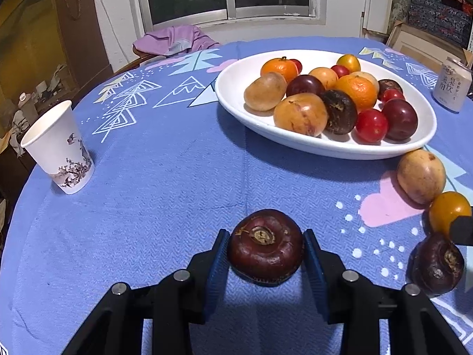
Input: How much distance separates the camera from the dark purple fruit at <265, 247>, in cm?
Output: 10.5 centimeters
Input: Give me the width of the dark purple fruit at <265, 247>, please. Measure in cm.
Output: 4.0 centimeters
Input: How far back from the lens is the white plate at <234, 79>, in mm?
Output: 236 millimeters
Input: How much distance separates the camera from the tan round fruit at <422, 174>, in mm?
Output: 128 millimeters
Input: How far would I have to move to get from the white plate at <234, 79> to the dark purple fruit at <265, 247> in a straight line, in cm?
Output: 20.8 centimeters
